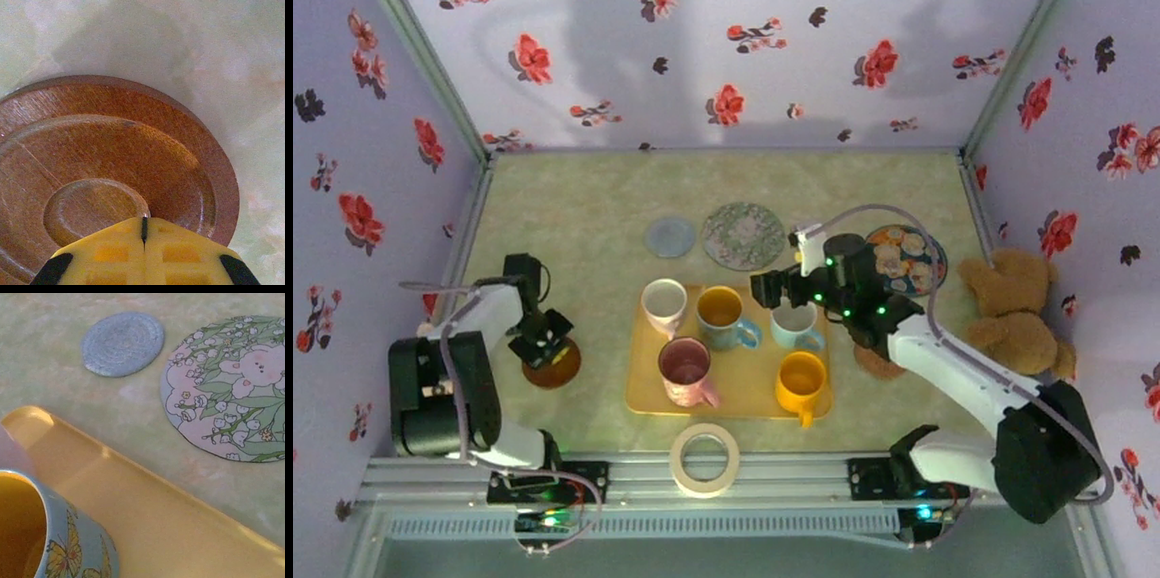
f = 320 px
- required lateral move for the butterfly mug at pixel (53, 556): Left
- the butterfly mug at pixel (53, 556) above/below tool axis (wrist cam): Down: 6.4 centimetres
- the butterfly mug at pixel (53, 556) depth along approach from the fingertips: 4.3 centimetres
